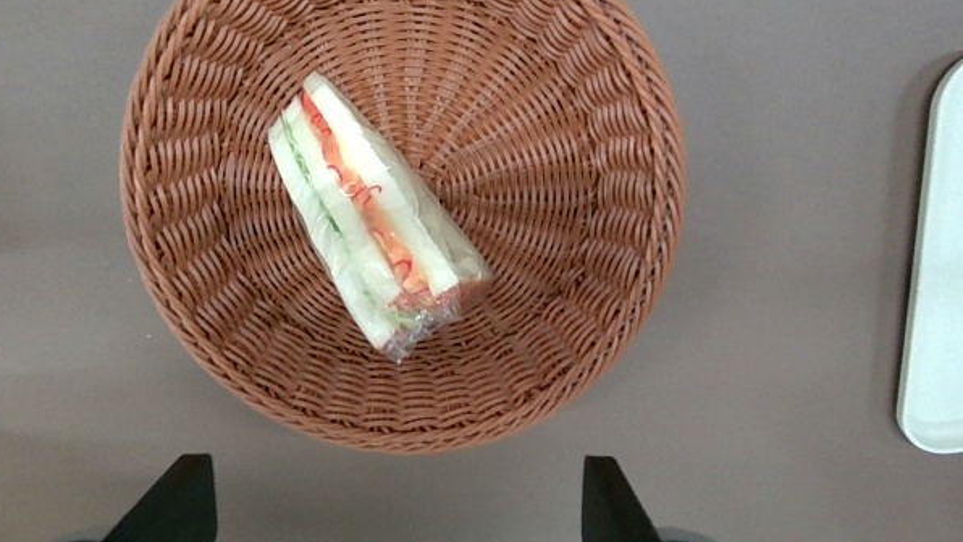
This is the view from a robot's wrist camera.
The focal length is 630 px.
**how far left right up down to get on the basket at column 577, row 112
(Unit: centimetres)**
Needs 8.5 cm to the right and 10.5 cm up to point at the basket.

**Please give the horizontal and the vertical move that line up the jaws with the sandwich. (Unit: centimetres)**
2.1 cm to the left and 5.4 cm up, then it's aligned.

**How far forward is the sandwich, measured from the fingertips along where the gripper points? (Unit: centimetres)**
Still 12.8 cm.

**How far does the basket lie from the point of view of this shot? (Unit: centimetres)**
35.4 cm or so.

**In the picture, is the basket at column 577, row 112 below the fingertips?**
No.

